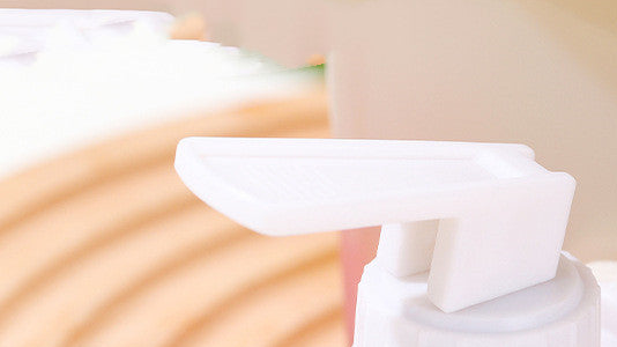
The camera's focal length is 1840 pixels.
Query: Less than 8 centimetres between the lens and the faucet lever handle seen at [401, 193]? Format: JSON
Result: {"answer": false}
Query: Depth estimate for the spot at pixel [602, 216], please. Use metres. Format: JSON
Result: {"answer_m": 0.244}
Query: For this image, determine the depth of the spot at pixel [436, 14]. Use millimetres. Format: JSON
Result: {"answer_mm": 246}
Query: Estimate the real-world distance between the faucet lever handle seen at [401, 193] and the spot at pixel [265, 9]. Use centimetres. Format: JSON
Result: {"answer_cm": 8.4}
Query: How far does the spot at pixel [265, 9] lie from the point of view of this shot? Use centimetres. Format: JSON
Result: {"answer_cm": 26.9}
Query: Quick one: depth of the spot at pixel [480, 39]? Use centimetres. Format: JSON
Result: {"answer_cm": 24.4}
